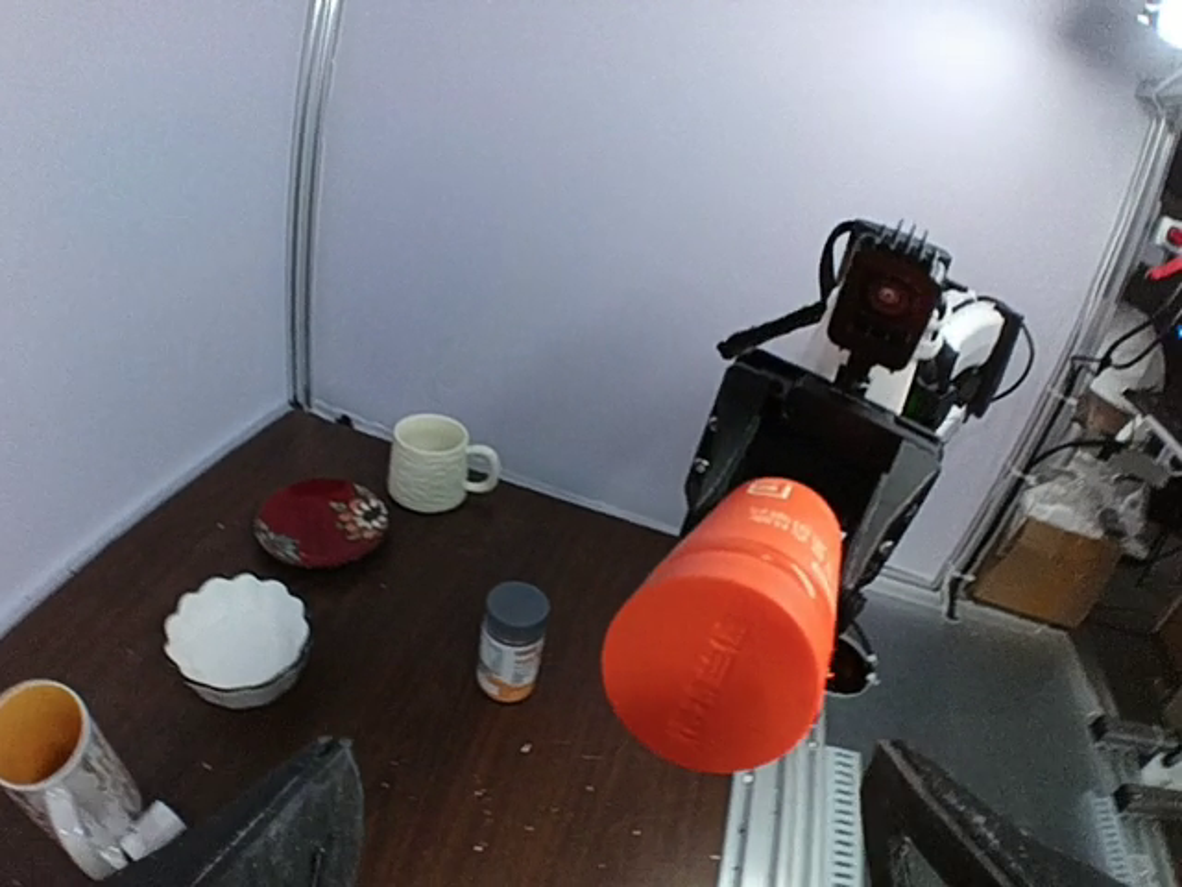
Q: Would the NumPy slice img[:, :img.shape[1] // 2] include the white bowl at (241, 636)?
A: yes
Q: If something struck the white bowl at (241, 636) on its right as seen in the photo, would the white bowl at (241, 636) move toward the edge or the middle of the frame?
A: the edge
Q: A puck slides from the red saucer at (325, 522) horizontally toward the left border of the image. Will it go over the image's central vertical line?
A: no
